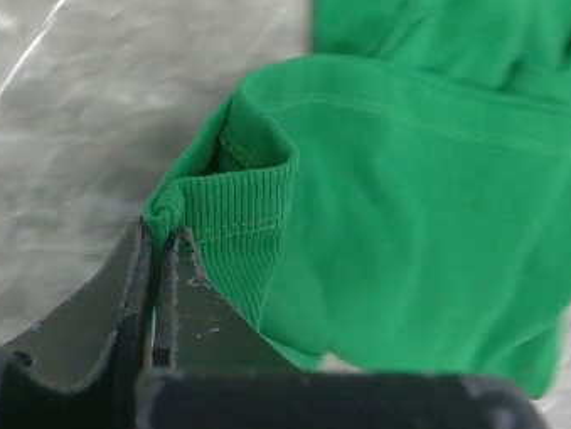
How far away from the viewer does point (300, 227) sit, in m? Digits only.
0.255
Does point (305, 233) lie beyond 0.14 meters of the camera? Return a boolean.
true
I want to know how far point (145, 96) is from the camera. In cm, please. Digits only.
23.2
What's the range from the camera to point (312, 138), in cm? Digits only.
24.7
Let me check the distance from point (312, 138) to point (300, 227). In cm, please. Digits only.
3.4
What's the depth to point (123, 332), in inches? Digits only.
3.4
